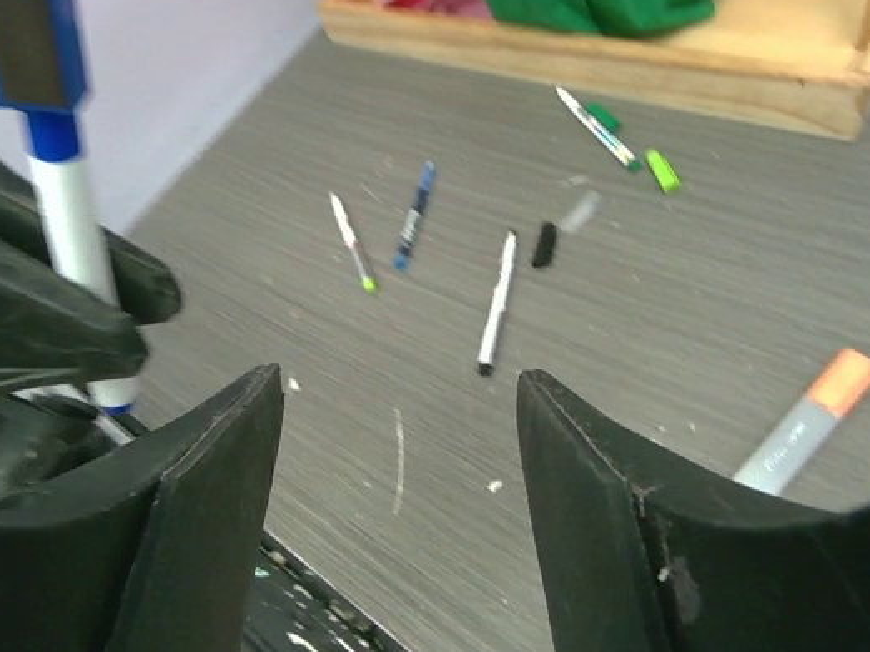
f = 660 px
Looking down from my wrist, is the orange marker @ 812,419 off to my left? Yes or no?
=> no
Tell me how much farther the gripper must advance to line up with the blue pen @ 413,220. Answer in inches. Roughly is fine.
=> Close to 14 inches.
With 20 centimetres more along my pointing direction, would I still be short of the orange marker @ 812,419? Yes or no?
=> no
